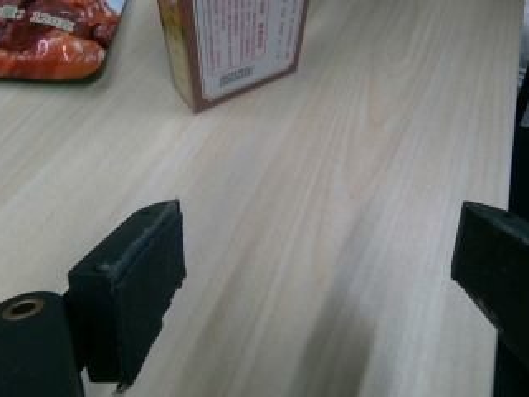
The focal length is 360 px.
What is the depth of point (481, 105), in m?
0.19
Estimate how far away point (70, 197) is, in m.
0.14
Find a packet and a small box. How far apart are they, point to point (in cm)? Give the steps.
Packet: pixel (5, 38), depth ~ 16.3 cm
Small box: pixel (232, 37), depth ~ 14.6 cm
Gap across the image ~ 10.7 cm
Depth gap = 16.3 - 14.6 = 1.7 cm
Total distance = sqrt(gap across the image**2 + depth gap**2) = sqrt(10.7**2 + 1.7**2) = 10.8 cm
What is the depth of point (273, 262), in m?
0.14
